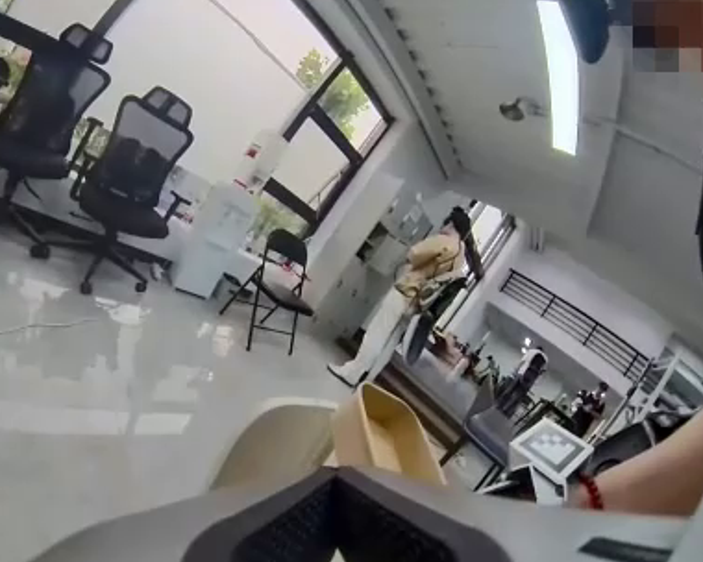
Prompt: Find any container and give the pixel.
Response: column 389, row 429

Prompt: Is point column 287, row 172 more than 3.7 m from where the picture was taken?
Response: no

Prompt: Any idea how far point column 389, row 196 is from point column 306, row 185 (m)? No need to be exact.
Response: 0.8 m

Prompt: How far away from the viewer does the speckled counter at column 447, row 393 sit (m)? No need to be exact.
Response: speckled counter not visible

